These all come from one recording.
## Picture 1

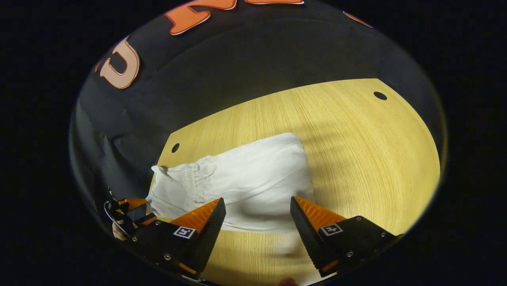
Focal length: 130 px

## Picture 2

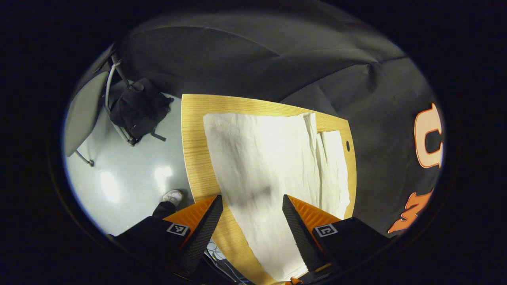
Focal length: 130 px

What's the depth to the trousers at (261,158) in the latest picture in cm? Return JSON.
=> {"answer_cm": 21.9}
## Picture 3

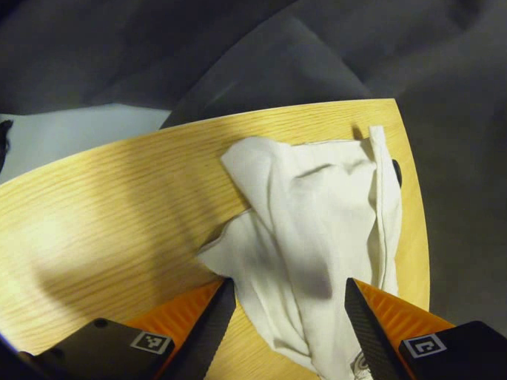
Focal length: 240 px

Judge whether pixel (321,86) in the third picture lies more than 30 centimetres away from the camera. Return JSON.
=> {"answer": true}
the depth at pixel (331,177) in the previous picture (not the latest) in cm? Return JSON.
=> {"answer_cm": 36.1}
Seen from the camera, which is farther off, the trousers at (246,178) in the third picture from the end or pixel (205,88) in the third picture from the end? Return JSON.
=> {"answer": "pixel (205,88) in the third picture from the end"}
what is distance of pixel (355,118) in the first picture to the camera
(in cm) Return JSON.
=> {"answer_cm": 25.2}
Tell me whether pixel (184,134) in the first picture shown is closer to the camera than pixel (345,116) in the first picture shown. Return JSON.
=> {"answer": false}
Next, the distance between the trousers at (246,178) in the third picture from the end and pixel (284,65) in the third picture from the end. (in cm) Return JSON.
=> {"answer_cm": 36.8}
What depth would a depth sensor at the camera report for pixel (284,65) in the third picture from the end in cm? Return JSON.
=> {"answer_cm": 29.8}
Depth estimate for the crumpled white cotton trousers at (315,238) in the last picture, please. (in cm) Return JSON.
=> {"answer_cm": 18.7}
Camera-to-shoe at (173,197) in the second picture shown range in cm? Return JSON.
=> {"answer_cm": 66.9}
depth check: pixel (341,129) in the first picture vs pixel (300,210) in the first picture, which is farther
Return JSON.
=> {"answer": "pixel (341,129) in the first picture"}
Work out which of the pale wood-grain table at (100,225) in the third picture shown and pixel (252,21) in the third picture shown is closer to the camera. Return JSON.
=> {"answer": "pale wood-grain table at (100,225) in the third picture shown"}
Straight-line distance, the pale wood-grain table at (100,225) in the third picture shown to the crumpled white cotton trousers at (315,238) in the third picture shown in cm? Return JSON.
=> {"answer_cm": 16.0}
